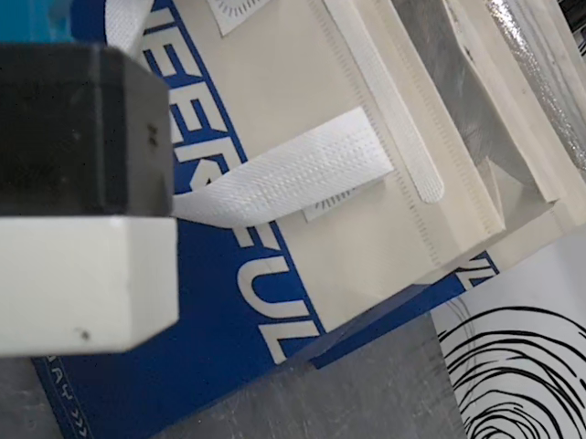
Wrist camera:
Operator: distance camera the point at 542,89
Reply in plain English.
Robot: Along the camera's viewing axis, the point at 542,89 is 475 mm out.
Operator: Work out how far the point at 37,130 is from the camera's viewpoint. Reply in plain English.
Robot: The point at 37,130 appears at a camera distance of 99 mm.
Operator: Guess how far the point at 305,251 is from the lens. Reply in plain English.
Robot: The distance from the camera to the point at 305,251 is 255 mm.
Operator: Please tell me the depth of the point at 274,437 as seen from the camera. Reply in plain English.
Robot: In camera coordinates, the point at 274,437 has a depth of 474 mm.
